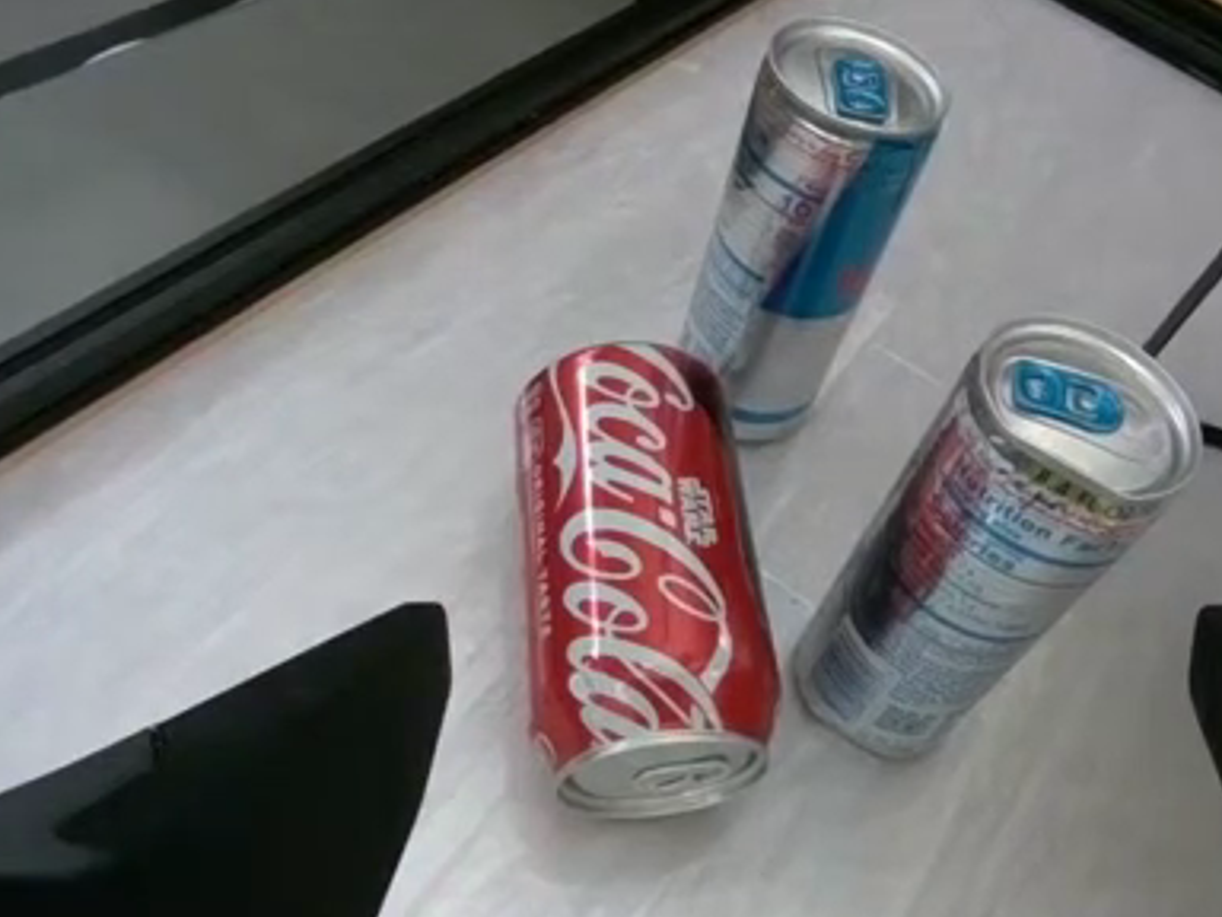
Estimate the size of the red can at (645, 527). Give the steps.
True size ≈ 12.5 cm
Endpoints: (636, 346), (661, 814)
Apparent size = √((661 - 636)² + (814 - 346)²) = 469 px
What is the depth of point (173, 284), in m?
0.336
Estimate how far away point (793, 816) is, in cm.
29.2
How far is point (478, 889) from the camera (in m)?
0.261
